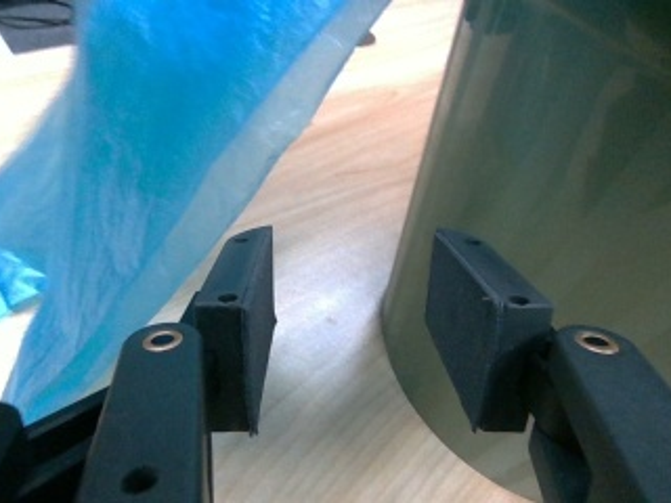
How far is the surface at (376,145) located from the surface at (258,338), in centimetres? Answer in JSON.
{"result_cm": 28.4}
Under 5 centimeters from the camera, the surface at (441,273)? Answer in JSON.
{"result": false}
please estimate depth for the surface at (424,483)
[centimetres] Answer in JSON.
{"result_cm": 19.4}
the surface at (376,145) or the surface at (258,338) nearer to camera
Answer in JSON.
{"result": "surface at (258,338)"}
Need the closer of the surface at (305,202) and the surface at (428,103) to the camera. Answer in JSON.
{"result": "surface at (305,202)"}
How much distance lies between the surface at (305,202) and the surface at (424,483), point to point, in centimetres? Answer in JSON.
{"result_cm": 17.4}
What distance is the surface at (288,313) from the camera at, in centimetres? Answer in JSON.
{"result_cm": 23.6}
